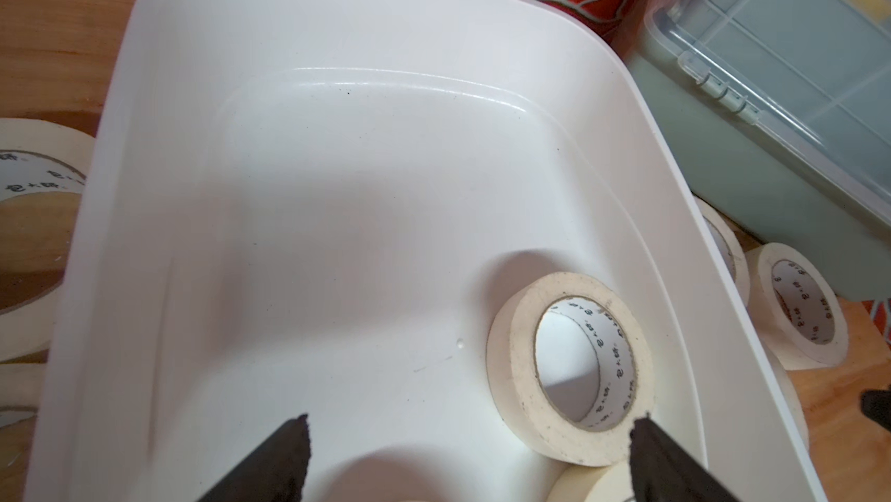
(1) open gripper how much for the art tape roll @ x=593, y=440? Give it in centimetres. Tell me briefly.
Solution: Roughly 11.9 centimeters.
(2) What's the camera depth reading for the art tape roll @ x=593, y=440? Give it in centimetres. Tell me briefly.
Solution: Approximately 21.5 centimeters.
